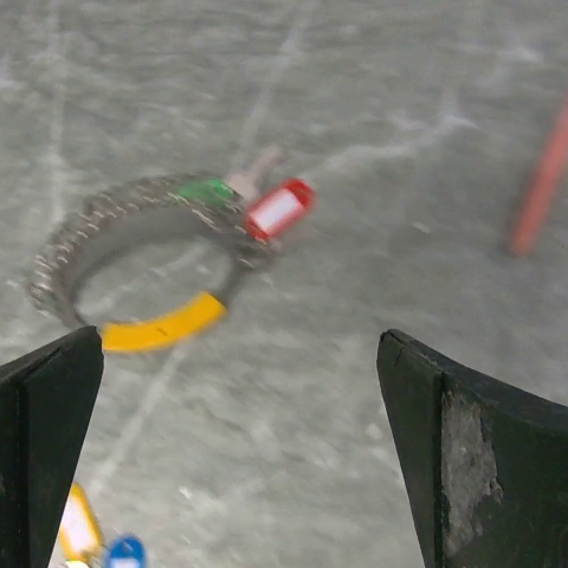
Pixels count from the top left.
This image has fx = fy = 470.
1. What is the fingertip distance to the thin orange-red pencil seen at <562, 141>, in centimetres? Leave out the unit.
26.2
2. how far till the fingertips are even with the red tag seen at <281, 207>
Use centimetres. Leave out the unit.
14.5
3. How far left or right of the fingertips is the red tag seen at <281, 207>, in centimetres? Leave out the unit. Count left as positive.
-1.8
